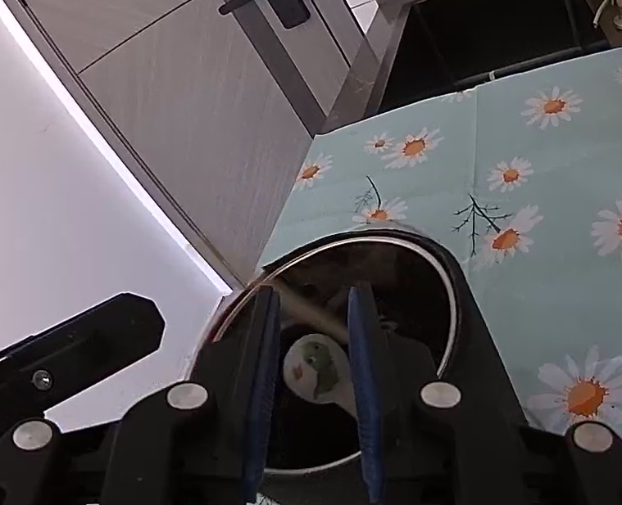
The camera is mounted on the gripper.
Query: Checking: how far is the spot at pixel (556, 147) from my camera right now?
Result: Roughly 404mm.
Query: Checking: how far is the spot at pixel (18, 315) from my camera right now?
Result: Roughly 1270mm.
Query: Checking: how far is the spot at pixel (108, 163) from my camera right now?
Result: Roughly 1586mm.
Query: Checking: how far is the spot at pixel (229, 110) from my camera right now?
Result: Roughly 1325mm.
